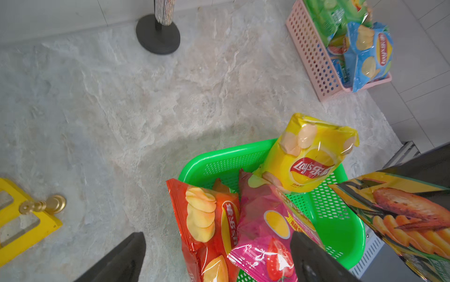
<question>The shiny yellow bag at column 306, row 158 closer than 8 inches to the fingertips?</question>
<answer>no</answer>
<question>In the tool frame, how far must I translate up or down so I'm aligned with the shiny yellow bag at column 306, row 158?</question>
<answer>down: 2.2 inches</answer>
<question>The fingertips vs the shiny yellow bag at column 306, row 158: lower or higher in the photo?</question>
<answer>lower</answer>
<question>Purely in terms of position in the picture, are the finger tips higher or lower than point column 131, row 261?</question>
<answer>higher</answer>
